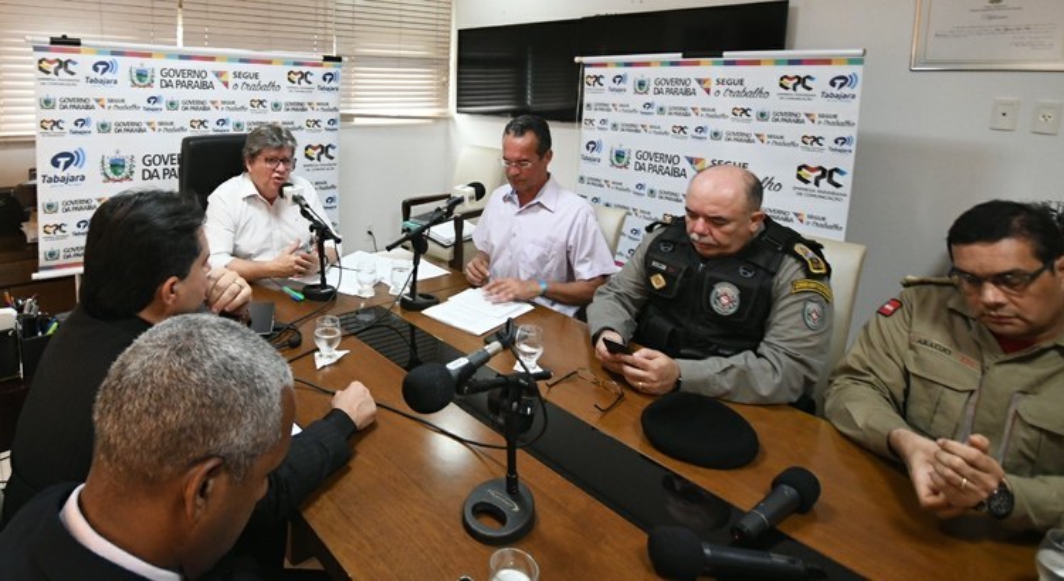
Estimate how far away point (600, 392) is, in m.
1.616
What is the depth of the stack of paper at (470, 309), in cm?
207.0
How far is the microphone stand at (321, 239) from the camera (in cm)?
223.8
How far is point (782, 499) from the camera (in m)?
1.134
